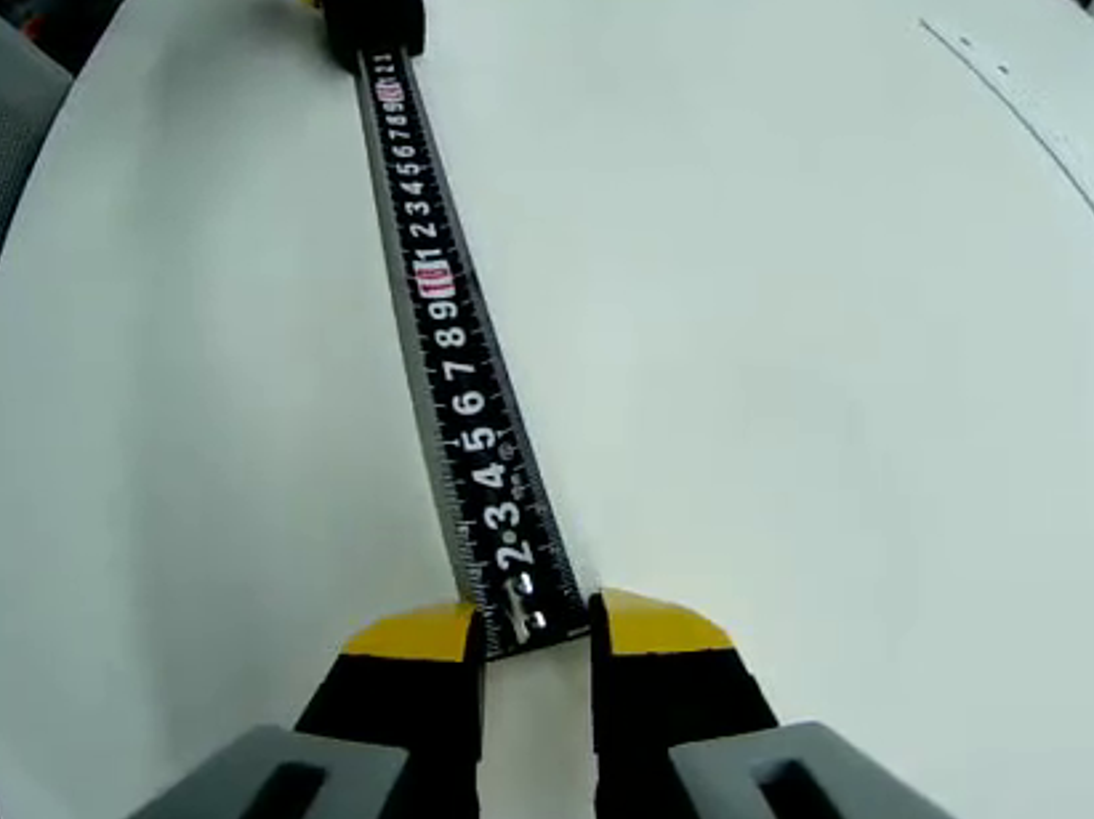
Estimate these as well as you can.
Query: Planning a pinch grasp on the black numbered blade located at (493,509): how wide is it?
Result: About 2.5 cm.
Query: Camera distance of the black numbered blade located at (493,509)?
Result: About 12.8 cm.
